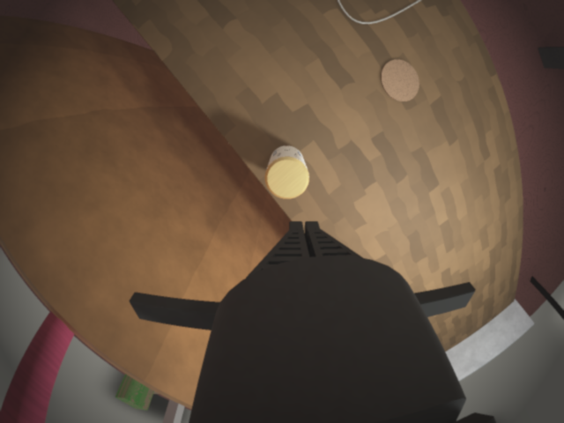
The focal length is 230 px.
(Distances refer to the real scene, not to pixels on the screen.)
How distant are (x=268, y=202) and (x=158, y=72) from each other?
2.314ft

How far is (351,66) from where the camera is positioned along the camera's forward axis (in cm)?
36.0

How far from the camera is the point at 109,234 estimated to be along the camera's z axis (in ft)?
0.818

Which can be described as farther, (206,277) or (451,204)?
(451,204)

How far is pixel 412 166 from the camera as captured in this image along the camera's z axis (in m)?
0.439

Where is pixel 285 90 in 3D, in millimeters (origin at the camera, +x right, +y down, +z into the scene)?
(6, -227, 385)

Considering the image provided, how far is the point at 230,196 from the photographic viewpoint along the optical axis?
66.5 centimetres

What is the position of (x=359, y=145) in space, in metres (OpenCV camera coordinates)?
(0.156, -0.132, 0.426)

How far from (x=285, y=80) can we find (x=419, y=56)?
29.3cm

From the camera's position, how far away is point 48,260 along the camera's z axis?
15.1cm

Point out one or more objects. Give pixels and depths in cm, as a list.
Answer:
- can (286, 173): 32.9 cm
- coaster (399, 80): 36.1 cm

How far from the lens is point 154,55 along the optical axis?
72.7cm

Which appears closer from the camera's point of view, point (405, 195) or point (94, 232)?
point (94, 232)

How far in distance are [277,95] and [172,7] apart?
316 mm

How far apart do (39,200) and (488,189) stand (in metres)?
0.920

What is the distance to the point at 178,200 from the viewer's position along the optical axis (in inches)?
17.12

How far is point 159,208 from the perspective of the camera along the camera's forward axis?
37.3 cm

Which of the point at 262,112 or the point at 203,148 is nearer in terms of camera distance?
the point at 262,112
